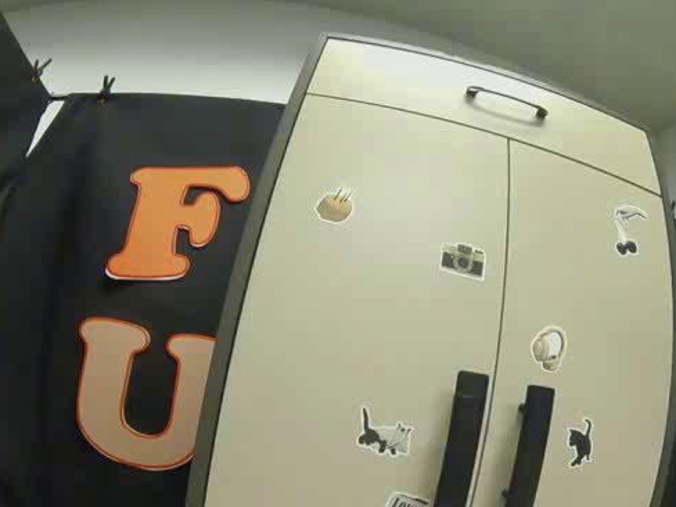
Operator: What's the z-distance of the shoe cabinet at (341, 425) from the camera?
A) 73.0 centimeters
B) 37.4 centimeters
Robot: B
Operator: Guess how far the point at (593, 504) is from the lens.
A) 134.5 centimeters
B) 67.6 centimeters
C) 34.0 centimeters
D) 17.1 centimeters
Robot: C
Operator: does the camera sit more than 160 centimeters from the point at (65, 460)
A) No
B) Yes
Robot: A
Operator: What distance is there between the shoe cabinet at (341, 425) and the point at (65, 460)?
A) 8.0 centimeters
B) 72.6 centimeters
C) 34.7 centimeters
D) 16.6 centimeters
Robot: B
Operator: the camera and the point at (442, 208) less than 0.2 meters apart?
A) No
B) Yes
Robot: A
